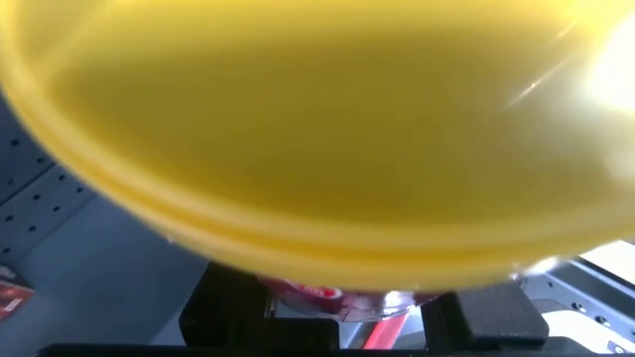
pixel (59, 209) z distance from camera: 30.9 cm
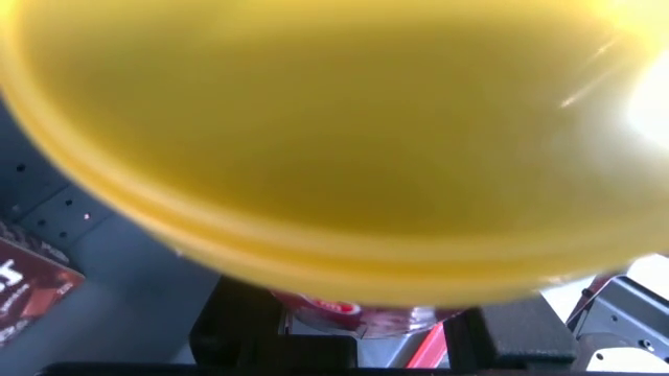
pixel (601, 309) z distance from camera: 37.1 cm
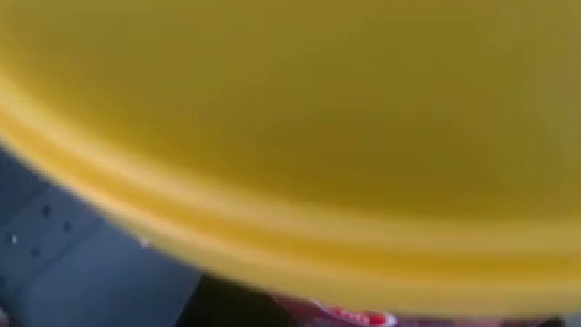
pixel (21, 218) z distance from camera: 33.5 cm
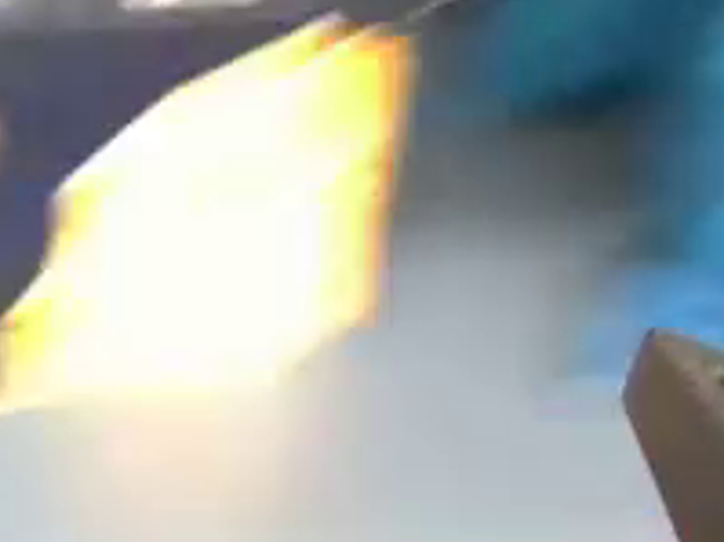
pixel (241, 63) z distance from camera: 30.3 cm
